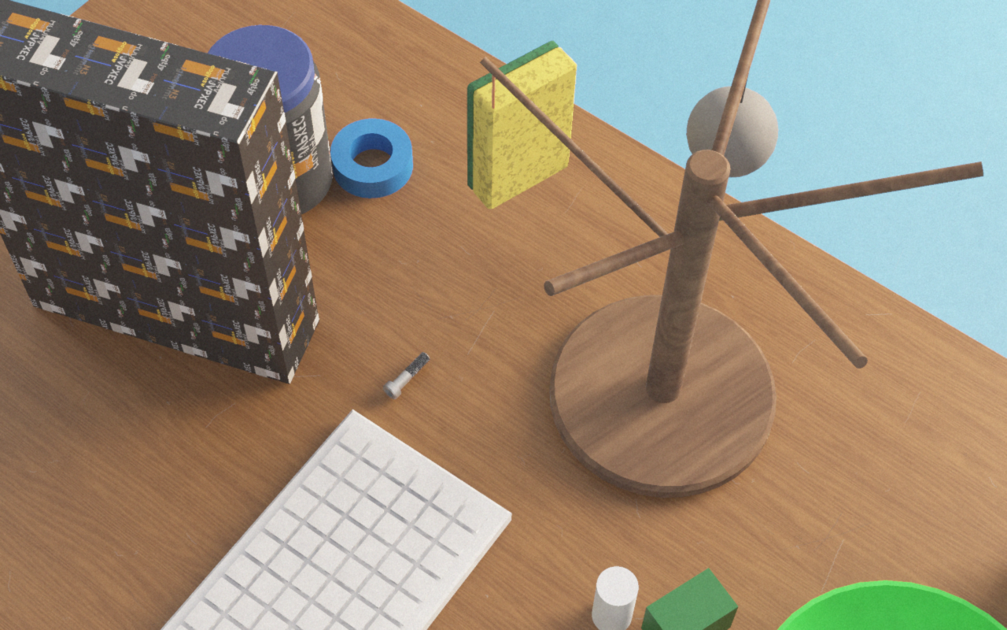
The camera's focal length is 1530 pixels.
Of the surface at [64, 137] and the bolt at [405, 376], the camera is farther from the bolt at [405, 376].
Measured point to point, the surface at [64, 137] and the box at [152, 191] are 5.8 cm apart.
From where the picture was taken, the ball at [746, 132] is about 99.5 cm away.
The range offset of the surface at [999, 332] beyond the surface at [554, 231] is 71.3 cm.
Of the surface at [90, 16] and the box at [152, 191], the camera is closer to the box at [152, 191].
